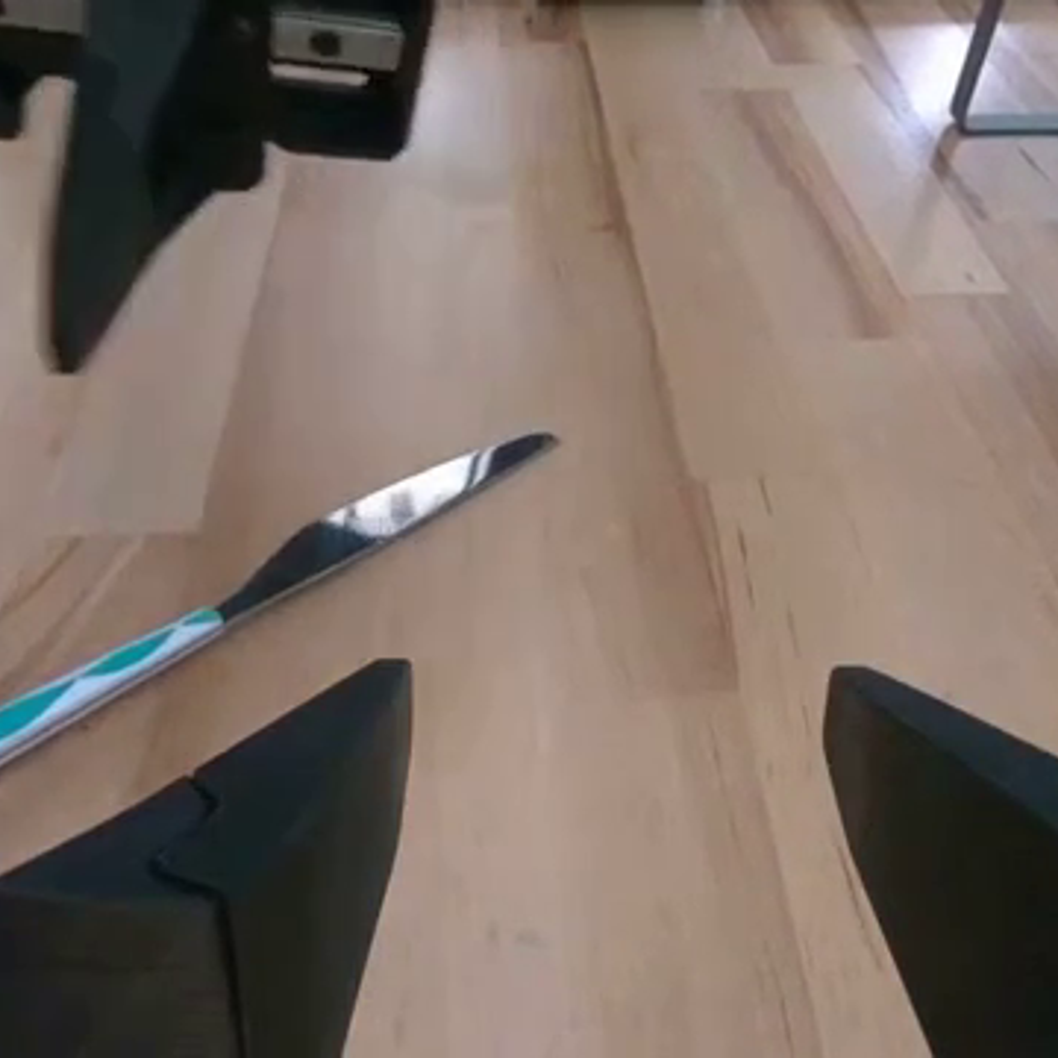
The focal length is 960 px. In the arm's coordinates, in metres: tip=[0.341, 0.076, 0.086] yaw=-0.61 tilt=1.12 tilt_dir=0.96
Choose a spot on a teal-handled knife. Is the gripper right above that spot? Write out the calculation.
Teal-handled knife: at (145, 662)
Going straight down, the gripper lands at: (601, 1000)
Error right in the picture ≈ -0.106 m
Error up in the picture ≈ 0.073 m
Picture right, in the arm's axes = (cos(yaw), sin(yaw)) = (cos(-0.61), sin(-0.61)) = (0.820, -0.573)
Picture up, in the arm's axes = (-sin(yaw), cos(yaw)) = (0.573, 0.820)
Move = error right × picture right + error up × picture up = -0.106 × (0.820, -0.573) + 0.073 × (0.573, 0.820) = (-0.045, 0.121) m
Goal = tip + move = (0.341, 0.076) + (-0.045, 0.121) = (0.296, 0.197) m
Distance to move = √((-0.045)² + 0.121²) = 0.129 m
Lined up (within 0.02 m)? 0.129 ≥ 0.02, so no
